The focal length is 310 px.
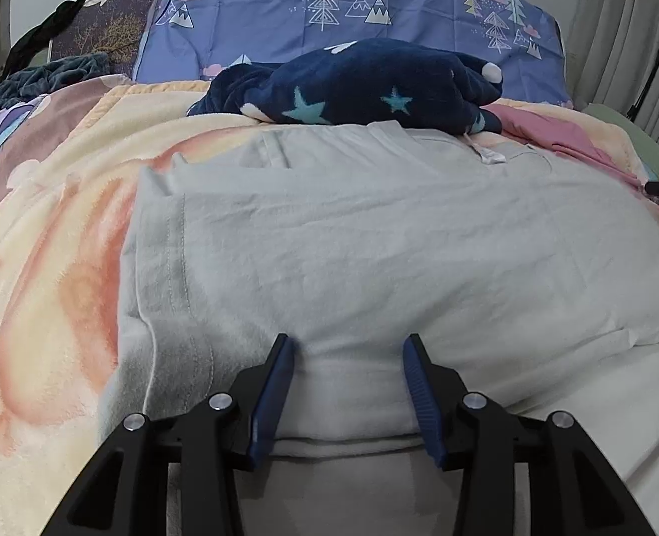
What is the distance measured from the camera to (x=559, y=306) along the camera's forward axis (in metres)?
0.119

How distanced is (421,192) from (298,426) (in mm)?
136

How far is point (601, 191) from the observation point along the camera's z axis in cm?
20.3

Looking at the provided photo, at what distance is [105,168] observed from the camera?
18.4cm

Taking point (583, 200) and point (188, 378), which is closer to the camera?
point (188, 378)

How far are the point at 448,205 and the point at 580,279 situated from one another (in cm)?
9.2

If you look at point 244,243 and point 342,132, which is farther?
point 342,132

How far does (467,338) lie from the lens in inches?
4.26

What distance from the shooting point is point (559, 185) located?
19.6 cm

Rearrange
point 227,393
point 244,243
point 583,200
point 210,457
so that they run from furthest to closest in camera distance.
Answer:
1. point 583,200
2. point 244,243
3. point 227,393
4. point 210,457

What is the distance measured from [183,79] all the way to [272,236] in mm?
728

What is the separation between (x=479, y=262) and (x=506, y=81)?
0.969 m

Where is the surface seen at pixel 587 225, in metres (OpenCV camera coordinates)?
(0.189, -0.031, 0.165)

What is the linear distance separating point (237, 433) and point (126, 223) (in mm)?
133

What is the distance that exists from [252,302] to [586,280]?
0.582 ft

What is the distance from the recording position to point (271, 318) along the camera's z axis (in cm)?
10.8

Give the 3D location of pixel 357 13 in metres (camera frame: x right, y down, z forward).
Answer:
(0.064, -0.727, 0.652)

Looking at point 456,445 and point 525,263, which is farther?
point 525,263

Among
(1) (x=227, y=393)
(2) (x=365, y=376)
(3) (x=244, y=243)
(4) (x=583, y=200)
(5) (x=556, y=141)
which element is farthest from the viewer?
(5) (x=556, y=141)

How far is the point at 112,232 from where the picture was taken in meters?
0.137

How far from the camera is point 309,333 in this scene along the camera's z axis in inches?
4.17

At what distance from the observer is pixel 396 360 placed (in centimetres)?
10.3

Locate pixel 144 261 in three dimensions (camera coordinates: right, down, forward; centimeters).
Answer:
(-7.9, -0.2, 11.3)
